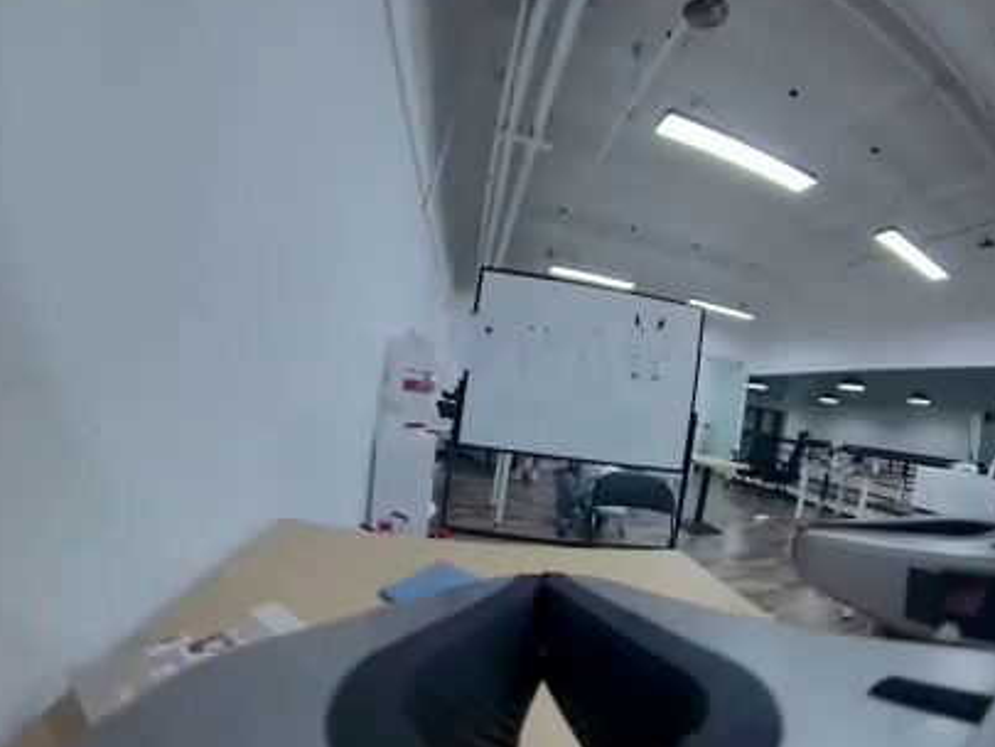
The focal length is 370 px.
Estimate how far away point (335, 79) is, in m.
0.612
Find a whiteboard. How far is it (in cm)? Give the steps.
Location: (578, 372)
Opposite edges: (465, 354), (693, 388)
Apparent size = sqrt((693 - 465)**2 + (388 - 354)**2) = 231 px
Real size ~ 115.8 cm
Depth = focal length * real size / apparent size = 370 * 115.8 / 231 = 185.5 cm
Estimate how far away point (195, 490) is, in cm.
44.4
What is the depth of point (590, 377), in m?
1.778
